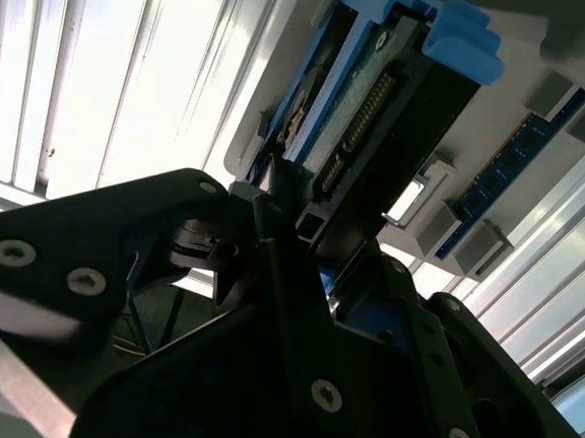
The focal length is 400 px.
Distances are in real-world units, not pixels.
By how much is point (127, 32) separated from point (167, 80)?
0.033m

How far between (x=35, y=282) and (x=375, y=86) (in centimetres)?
8.7

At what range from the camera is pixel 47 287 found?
0.203ft

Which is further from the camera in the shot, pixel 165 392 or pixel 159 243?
pixel 159 243

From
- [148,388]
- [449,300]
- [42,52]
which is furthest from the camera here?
[42,52]

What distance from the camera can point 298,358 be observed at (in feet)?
0.224

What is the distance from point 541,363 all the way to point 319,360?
0.405 m

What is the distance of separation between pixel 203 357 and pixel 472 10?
3.64 inches

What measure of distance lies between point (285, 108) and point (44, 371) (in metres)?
0.165

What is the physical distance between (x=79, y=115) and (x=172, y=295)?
47.42 inches

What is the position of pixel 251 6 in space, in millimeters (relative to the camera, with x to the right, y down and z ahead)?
(-23, -120, 226)

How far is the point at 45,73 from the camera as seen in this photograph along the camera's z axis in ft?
0.802

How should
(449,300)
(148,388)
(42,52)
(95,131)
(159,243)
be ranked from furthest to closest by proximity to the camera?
(95,131), (42,52), (449,300), (159,243), (148,388)

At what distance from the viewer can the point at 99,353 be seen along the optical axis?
6.6 centimetres

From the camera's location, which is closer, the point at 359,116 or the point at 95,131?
the point at 359,116

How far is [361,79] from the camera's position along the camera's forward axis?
0.117m

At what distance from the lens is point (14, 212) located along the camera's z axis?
72 millimetres

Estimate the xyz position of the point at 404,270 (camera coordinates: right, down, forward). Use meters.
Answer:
(0.035, 0.016, 0.125)

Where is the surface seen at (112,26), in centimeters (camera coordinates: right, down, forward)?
(-10.5, -11.2, 23.1)

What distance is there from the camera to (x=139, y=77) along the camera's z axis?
0.807 ft

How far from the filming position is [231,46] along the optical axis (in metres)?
0.237

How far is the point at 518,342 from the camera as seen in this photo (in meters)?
0.367

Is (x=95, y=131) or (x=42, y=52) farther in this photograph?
(x=95, y=131)
